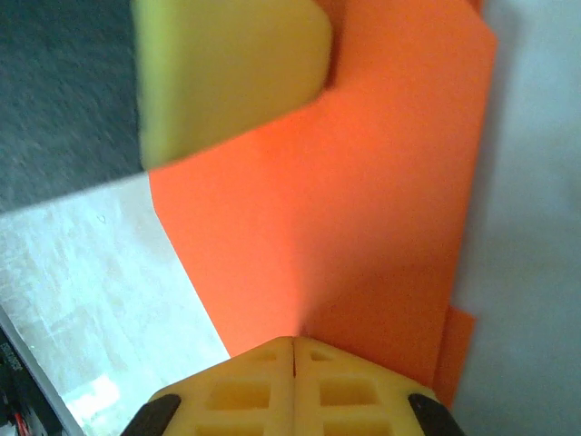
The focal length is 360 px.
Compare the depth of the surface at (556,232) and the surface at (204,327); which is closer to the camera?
surface at (556,232)
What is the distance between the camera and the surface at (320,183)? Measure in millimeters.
79
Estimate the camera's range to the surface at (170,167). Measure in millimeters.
115
